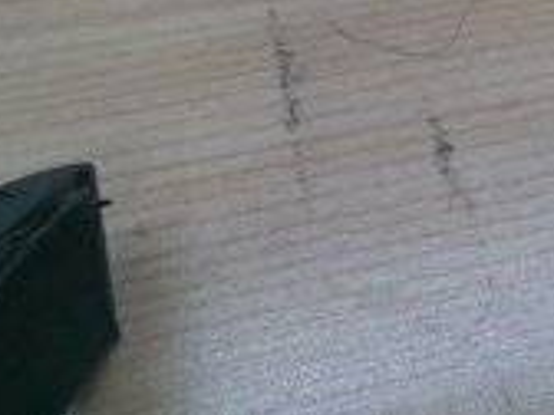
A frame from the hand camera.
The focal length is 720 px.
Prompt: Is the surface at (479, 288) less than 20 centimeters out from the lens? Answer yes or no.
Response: yes

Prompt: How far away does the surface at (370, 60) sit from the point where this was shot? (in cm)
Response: Approximately 11.4 centimeters.

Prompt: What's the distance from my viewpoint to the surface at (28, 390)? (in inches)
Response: The surface at (28, 390) sits about 2.9 inches away.

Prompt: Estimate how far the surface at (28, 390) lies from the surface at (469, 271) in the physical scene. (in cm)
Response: 5.7 centimeters or so.

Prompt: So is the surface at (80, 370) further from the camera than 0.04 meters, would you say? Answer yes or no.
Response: yes

